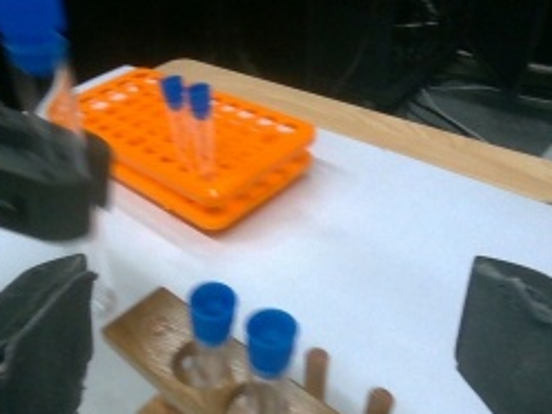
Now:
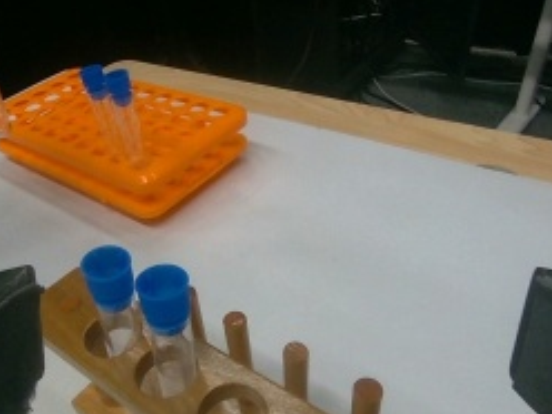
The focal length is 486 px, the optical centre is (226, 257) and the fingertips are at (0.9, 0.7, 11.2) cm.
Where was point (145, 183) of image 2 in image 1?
[214, 196]
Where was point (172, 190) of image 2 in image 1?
[237, 203]
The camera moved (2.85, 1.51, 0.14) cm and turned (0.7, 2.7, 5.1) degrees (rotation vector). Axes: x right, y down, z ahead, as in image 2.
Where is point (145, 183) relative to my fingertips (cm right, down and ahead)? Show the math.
In image 1: (214, 196)
Lens distortion: small
Corrected for the turn = (214, 196) rotated by (-0.7, -2.7, -5.1) degrees = (186, 204)
Disparity in x = 186 - 145 = 41 px
Pixels from centre = 186 - 226 = -40 px
Depth = (focal length * move right - pixels from centre * move ahead) / disparity = (486 * 2.85 - (-40) * 0.14) / 41 = (1385.1 - (-5.6)) / 41 = 1390.7 / 41 = 33.9 cm
Right of the camera = (x - centre x) * depth / focal length = (145 - 226) * 33.9 / 486 = -5.7 cm
Down from the camera = (y - centre y) * depth / focal length = (183 - 257) * 33.9 / 486 = -5.2 cm
Offset = (right, down, depth) - fingertips = (-5.7, -5.2, 33.9) - (0.9, 0.7, 11.2) = (-6.6, -5.9, 22.7) cm
If I closed now, would that point be between the fingertips? no
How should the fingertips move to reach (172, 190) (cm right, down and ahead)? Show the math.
In image 1: (237, 203)
Lens distortion: small
Corrected for the turn = (237, 203) rotated by (-0.7, -2.7, -5.1) degrees = (210, 209)
Disparity in x = 210 - 172 = 38 px
Pixels from centre = 210 - 226 = -16 px
Depth = (focal length * move right - pixels from centre * move ahead) / disparity = (486 * 2.85 - (-16) * 0.14) / 38 = (1385.1 - (-2.24)) / 38 = 1387.34 / 38 = 36.5 cm
Right of the camera = (x - centre x) * depth / focal length = (172 - 226) * 36.5 / 486 = -4.1 cm
Down from the camera = (y - centre y) * depth / focal length = (190 - 257) * 36.5 / 486 = -5.0 cm
Offset = (right, down, depth) - fingertips = (-4.1, -5.0, 36.5) - (0.9, 0.7, 11.2) = (-5.0, -5.7, 25.3) cm
If I closed now, would that point be between the fingertips? no
